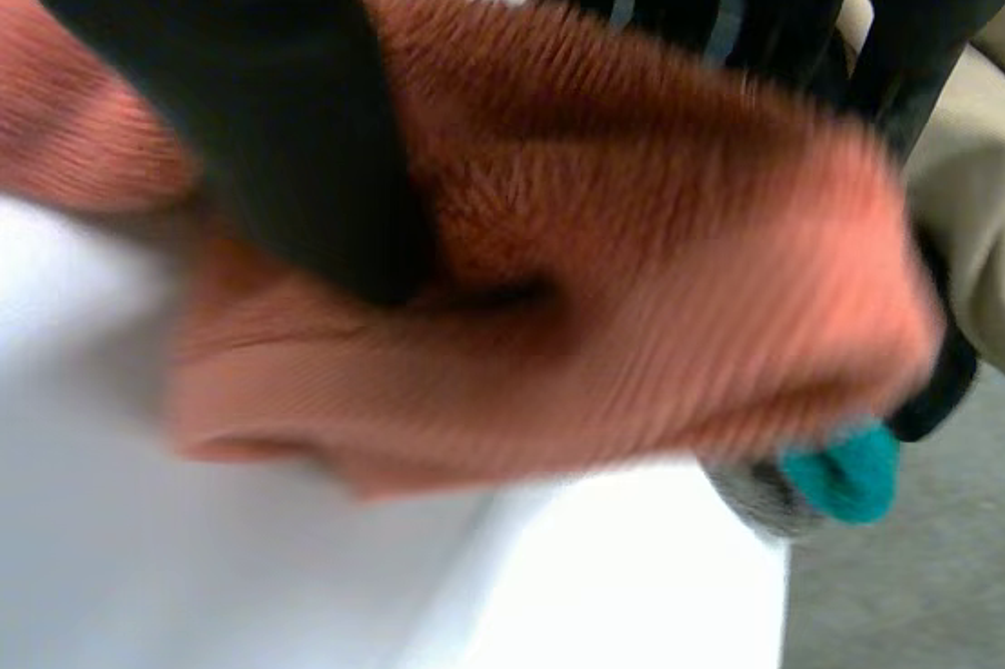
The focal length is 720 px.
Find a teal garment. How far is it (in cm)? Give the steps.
Pixel: (844, 479)
Edge pixels: (803, 496), (896, 465)
Apparent span = √((896 - 803)² + (496 - 465)²) = 98 px
True span ≈ 3.3 cm
Distance from the camera = focal length × true span / apparent span = 720 × 3.3 / 98 = 24.2 cm
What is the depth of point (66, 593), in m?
0.124
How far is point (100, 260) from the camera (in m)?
0.146
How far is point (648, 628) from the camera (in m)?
0.218
